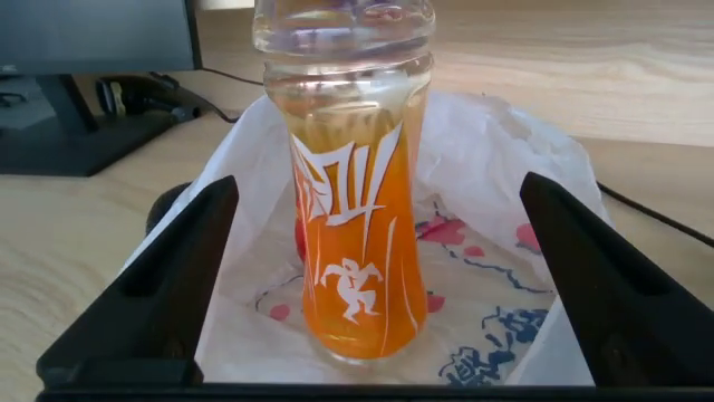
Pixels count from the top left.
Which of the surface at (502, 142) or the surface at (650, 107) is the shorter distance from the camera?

The surface at (502, 142)

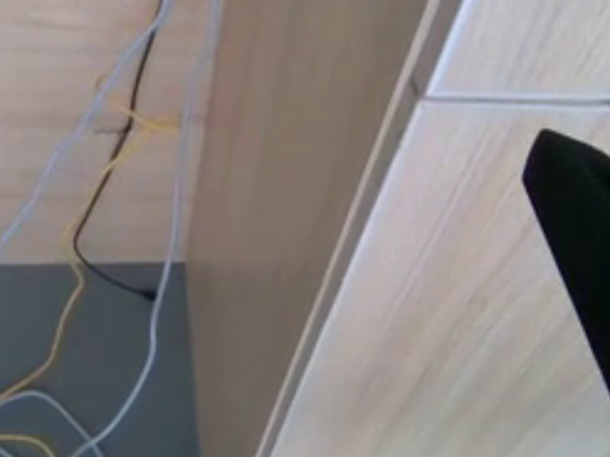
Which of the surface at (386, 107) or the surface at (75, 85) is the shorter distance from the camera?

The surface at (386, 107)

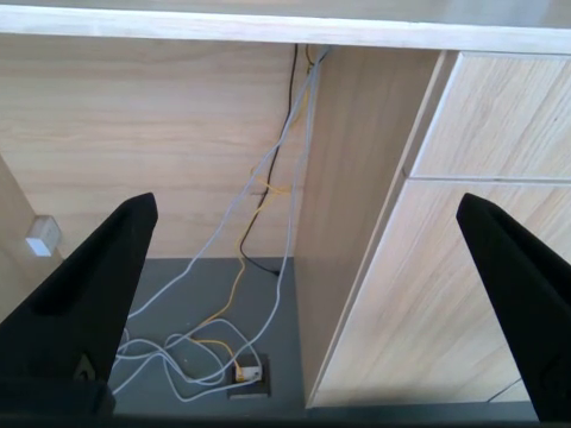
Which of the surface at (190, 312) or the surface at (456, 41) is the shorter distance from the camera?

The surface at (456, 41)

